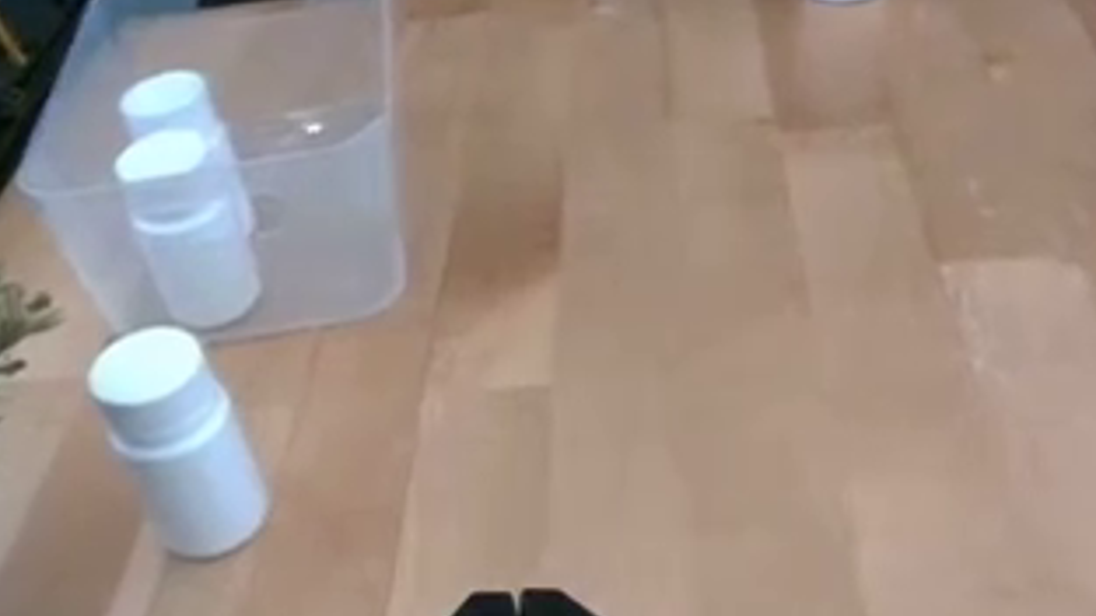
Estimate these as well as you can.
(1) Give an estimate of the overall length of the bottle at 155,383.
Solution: 7.7 centimeters
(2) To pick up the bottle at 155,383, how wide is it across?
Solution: 3.7 centimeters
